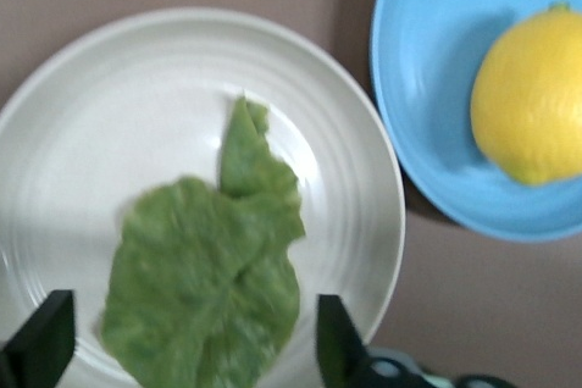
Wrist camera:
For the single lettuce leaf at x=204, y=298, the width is 11.5 centimeters.
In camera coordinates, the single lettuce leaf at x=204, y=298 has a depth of 22.1 centimeters.
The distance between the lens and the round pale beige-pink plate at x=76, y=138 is 20.7 centimeters.
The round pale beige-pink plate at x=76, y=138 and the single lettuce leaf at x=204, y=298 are 9.4 centimeters apart.
